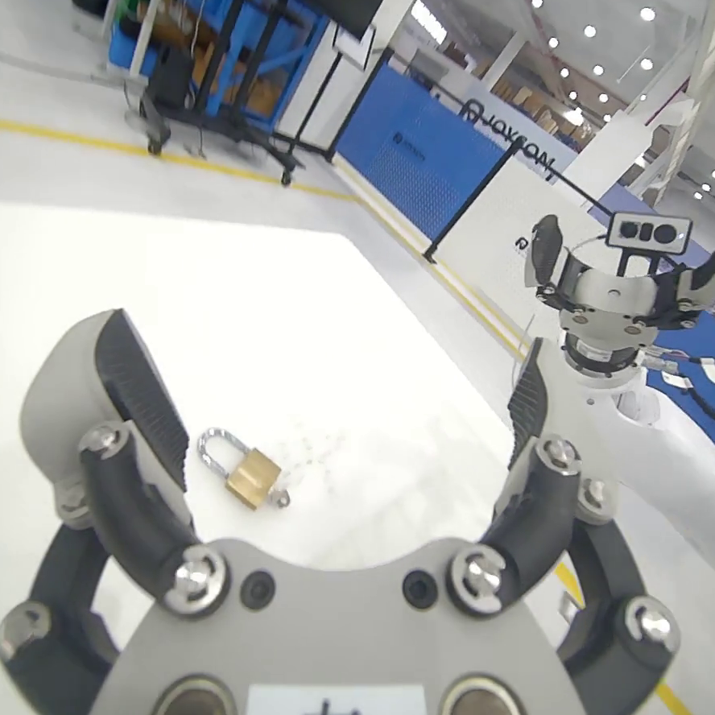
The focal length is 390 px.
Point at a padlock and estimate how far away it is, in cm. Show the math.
Pixel: (251, 481)
Edge pixels: (203, 432), (285, 507)
Size in the image = √((285 − 203)² + (507 − 432)²) = 111 px
Real size ≈ 9.8 cm
Depth = focal length × real size / size in the image = 390 × 9.8 / 111 = 34.4 cm
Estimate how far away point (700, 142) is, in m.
5.102
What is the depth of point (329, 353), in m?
0.528
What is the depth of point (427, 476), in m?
0.477
